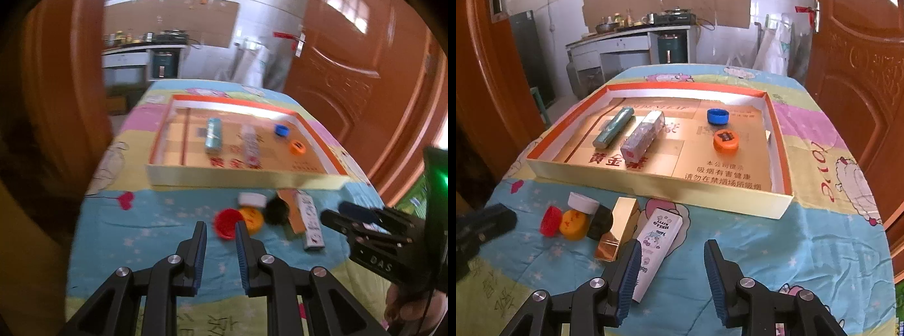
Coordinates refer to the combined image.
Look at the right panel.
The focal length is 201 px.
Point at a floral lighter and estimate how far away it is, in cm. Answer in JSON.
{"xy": [642, 138], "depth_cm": 22.0}
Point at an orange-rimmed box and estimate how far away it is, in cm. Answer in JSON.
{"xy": [776, 127], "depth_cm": 21.6}
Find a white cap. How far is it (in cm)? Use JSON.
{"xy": [582, 202], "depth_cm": 16.4}
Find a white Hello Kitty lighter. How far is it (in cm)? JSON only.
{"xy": [658, 243], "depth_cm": 14.9}
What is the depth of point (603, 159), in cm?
23.4
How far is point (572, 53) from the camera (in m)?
1.426
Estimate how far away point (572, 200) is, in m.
0.166
